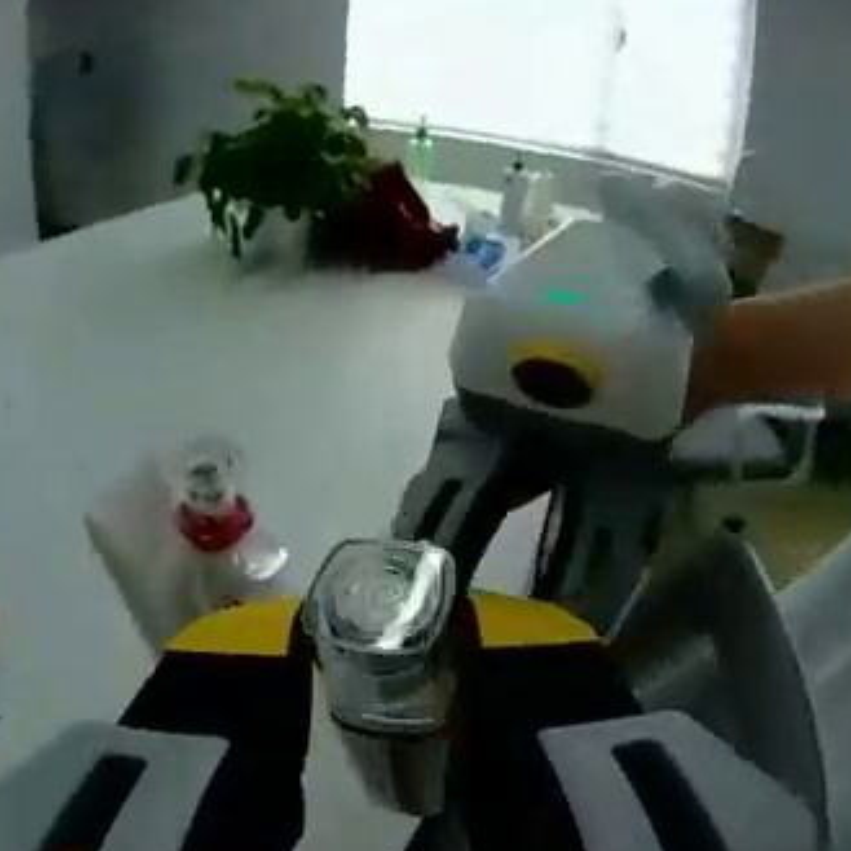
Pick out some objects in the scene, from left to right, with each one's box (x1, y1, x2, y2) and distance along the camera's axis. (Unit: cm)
- green potted plant: [173, 80, 380, 259], 91.8 cm
- green bottle: [406, 119, 435, 181], 161.3 cm
- blue object: [463, 233, 507, 279], 103.1 cm
- white bottle: [499, 160, 530, 238], 140.1 cm

